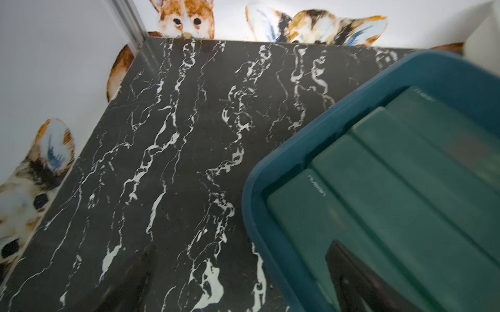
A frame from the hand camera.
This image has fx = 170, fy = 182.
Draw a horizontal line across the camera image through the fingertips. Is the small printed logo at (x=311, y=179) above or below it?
above
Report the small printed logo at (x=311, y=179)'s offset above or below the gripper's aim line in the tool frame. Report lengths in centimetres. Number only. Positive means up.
-3.1
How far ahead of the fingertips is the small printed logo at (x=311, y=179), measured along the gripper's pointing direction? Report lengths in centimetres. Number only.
10.7
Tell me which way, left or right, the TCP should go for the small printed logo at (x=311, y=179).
right
